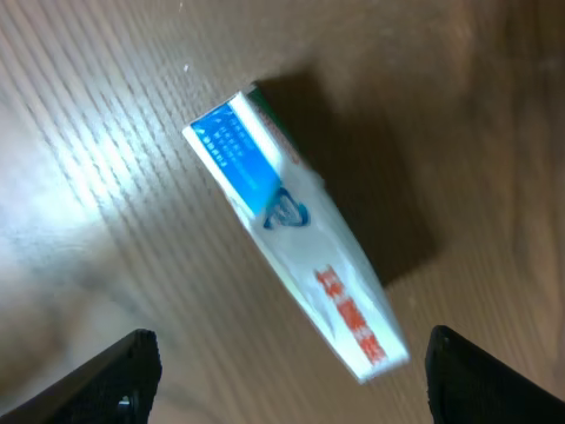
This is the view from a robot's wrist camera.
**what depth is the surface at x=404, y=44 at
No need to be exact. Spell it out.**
sixteen centimetres

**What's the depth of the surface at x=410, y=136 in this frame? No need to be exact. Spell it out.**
seventeen centimetres

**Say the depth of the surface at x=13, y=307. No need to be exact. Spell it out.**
twenty centimetres

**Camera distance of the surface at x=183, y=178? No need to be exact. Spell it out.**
eighteen centimetres

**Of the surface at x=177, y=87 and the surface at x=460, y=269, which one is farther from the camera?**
the surface at x=460, y=269

